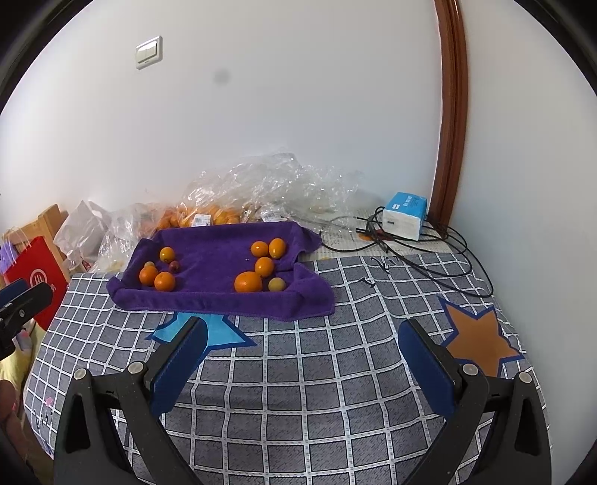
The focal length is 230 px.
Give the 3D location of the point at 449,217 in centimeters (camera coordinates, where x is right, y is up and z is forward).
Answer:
(42.0, 10.5, 55.8)

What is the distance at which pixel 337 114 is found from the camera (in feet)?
1.569

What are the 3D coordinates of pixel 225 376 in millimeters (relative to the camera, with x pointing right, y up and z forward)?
(-93, -148, 239)

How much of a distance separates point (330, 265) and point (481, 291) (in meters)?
0.299

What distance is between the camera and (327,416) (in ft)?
0.647

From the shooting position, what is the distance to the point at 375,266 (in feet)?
1.300

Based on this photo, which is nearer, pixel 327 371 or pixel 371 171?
pixel 327 371

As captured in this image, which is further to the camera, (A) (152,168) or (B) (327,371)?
(A) (152,168)

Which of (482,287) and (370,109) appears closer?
(482,287)

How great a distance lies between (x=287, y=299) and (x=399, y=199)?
0.380 meters

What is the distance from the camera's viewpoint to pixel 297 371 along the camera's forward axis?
24.7 centimetres

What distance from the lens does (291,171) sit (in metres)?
0.512

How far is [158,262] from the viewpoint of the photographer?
0.419 meters

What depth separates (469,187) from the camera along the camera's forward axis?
451 millimetres

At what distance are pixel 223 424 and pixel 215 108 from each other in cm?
62.2

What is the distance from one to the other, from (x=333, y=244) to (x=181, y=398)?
0.381m

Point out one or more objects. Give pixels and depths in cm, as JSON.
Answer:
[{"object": "blue-white box", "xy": [404, 215], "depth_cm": 45.1}, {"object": "purple towel-lined tray", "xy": [209, 299], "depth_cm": 30.7}]

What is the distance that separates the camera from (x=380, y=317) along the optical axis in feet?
0.967
